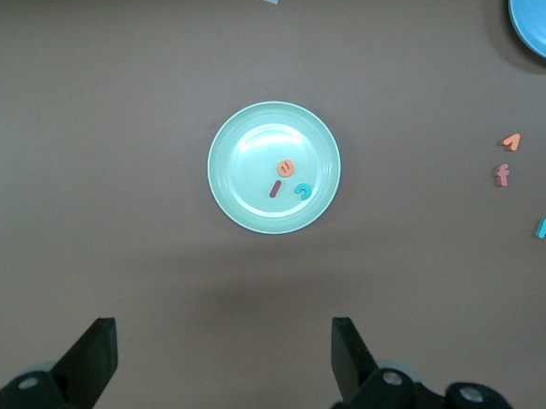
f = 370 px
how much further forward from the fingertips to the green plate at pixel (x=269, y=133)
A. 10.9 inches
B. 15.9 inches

B.

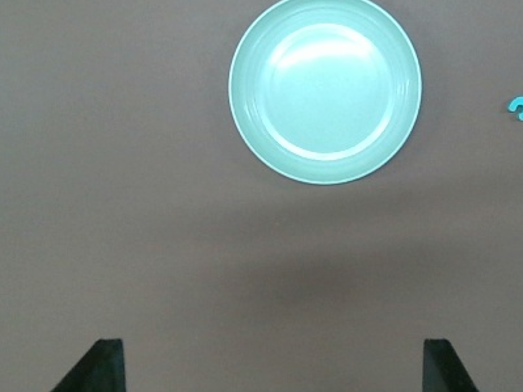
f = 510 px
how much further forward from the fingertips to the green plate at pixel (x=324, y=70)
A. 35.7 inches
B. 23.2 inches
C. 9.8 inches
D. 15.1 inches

D.

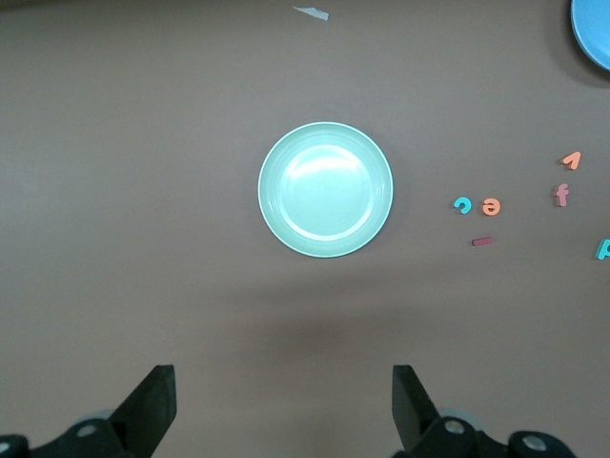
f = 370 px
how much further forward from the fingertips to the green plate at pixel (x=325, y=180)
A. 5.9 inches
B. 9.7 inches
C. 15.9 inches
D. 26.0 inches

C.

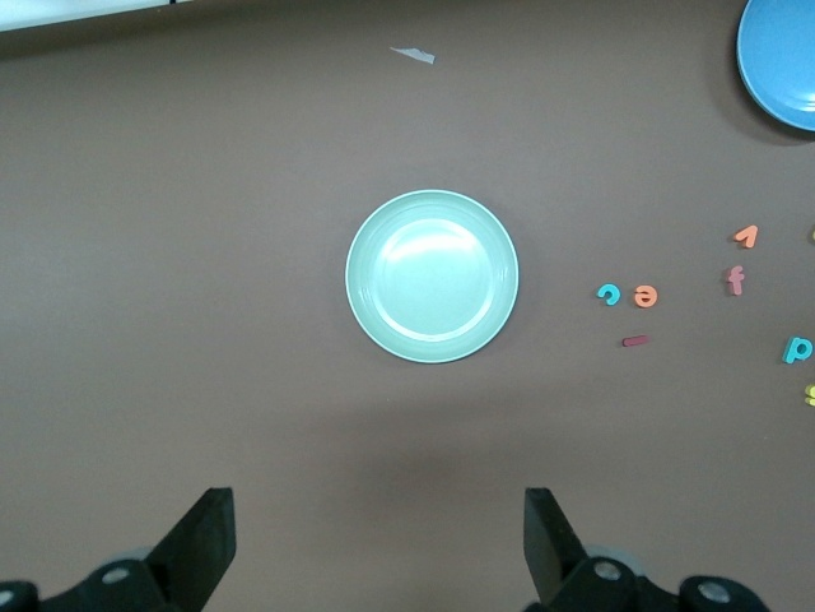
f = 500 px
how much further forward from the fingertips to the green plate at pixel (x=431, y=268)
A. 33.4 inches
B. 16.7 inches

B.

